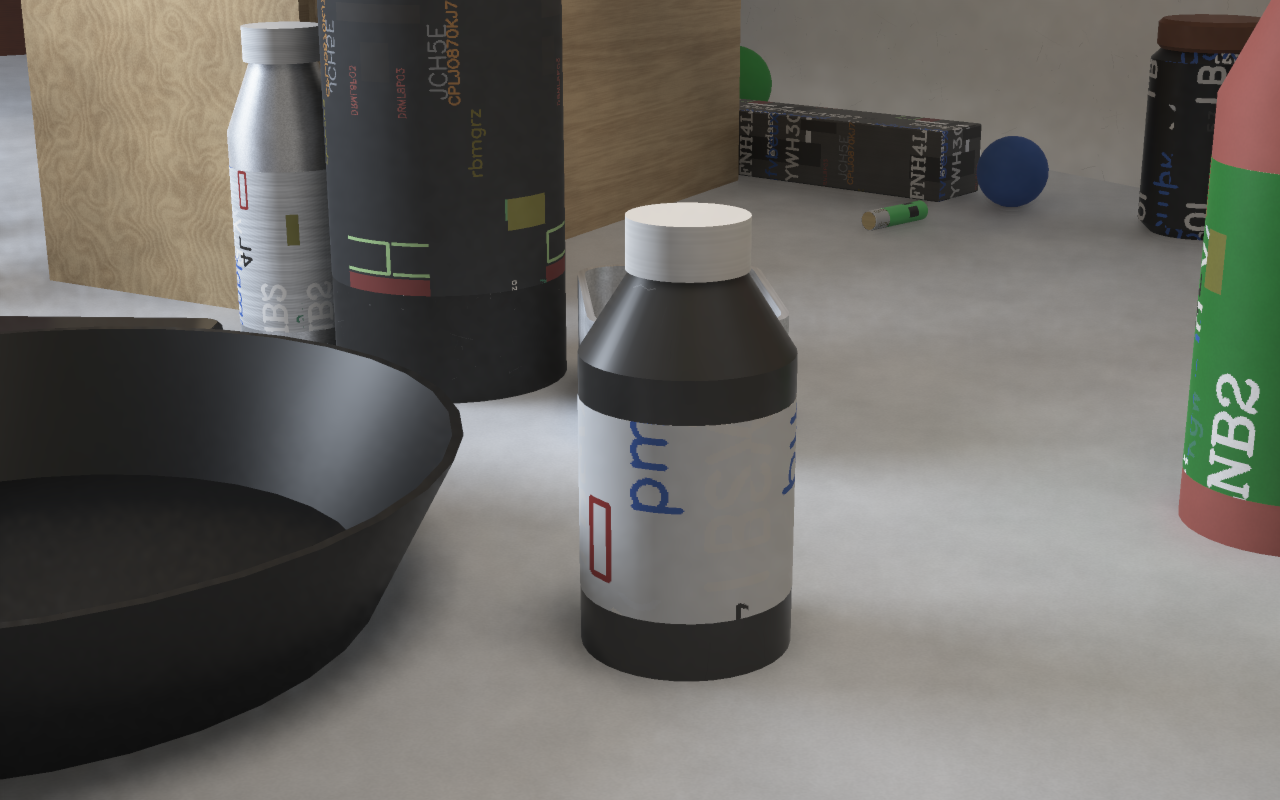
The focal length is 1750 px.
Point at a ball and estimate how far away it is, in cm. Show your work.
Location: (1012, 171)
Edges: (977, 171), (1048, 171)
Apparent span = 1048 - 977 = 71 px
Actual span ≈ 3.9 cm
Distance from the camera = focal length · actual span / apparent span = 1750 · 3.9 / 71 = 96.1 cm
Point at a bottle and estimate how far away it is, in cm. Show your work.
Location: (281, 185)
Edges: (231, 187), (326, 181)
Apparent span = √((326 - 231)² + (187 - 181)²) = 95 px
Actual span ≈ 3.7 cm
Distance from the camera = focal length · actual span / apparent span = 1750 · 3.7 / 95 = 68.2 cm
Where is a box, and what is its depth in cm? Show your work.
Location: (859, 150)
Edges: (739, 139), (976, 164)
Apparent span = √((976 - 739)² + (164 - 139)²) = 238 px
Actual span ≈ 14.9 cm
Distance from the camera = focal length · actual span / apparent span = 1750 · 14.9 / 238 = 109.6 cm
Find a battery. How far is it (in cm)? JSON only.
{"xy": [894, 215], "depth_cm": 93.4}
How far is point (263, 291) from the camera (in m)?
0.671
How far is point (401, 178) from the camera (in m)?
0.613
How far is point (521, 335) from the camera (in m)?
0.639
